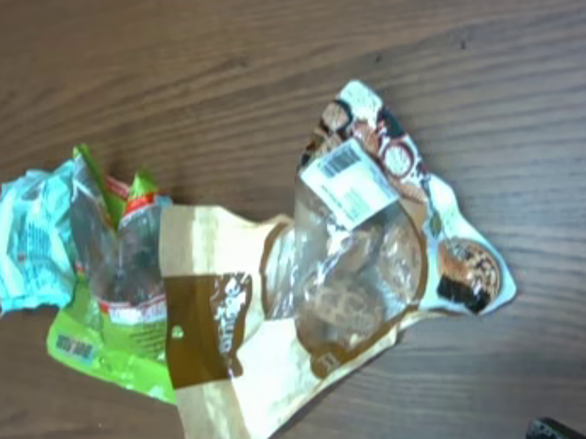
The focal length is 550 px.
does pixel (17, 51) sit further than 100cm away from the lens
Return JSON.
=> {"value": false}
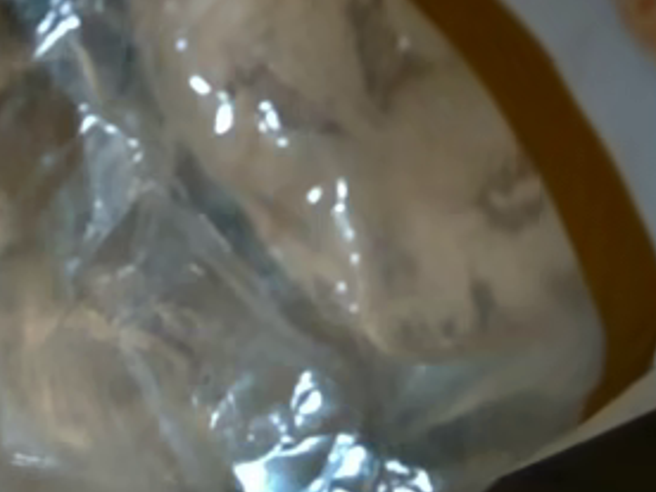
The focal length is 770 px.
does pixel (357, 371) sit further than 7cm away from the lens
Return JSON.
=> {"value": true}
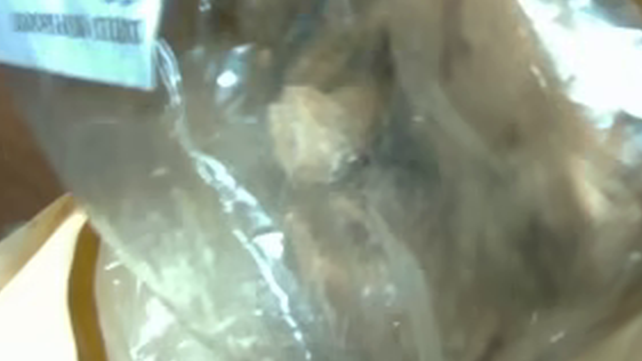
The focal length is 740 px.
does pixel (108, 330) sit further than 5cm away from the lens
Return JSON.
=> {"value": true}
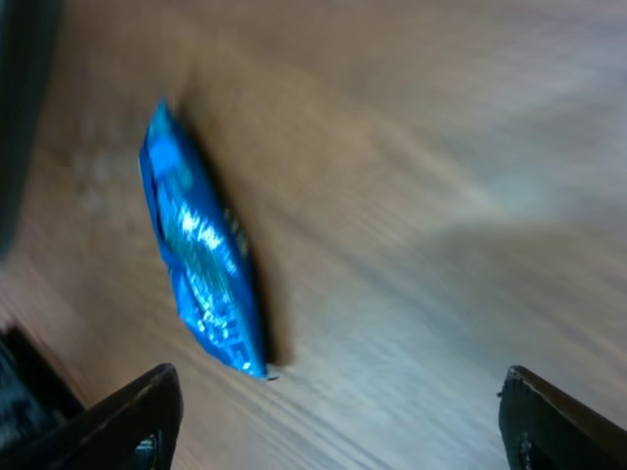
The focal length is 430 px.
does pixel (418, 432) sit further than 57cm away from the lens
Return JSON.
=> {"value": false}
